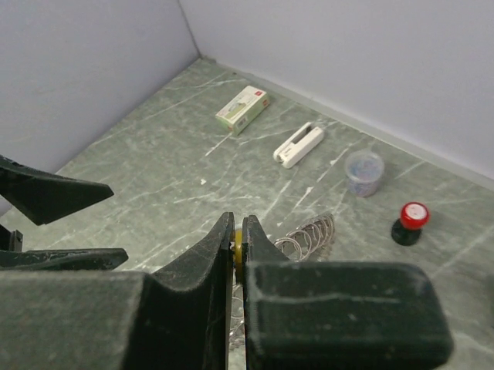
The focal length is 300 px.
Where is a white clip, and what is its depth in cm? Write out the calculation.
Location: (304, 140)
Opposite edges: (291, 136), (306, 153)
Size in pixels = sqrt((306 - 291)^2 + (153 - 136)^2) = 23 px
Actual size: about 4.3 cm
Distance from the camera = focal length * actual size / size in pixels = 300 * 4.3 / 23 = 56.1 cm
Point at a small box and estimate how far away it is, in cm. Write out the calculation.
Location: (251, 102)
Opposite edges: (225, 126), (261, 90)
Size in pixels = sqrt((261 - 225)^2 + (126 - 90)^2) = 51 px
Actual size: about 11.4 cm
Distance from the camera = focal length * actual size / size in pixels = 300 * 11.4 / 51 = 67.1 cm
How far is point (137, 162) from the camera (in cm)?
66.9
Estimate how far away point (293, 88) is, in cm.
69.5
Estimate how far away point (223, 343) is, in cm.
6.8
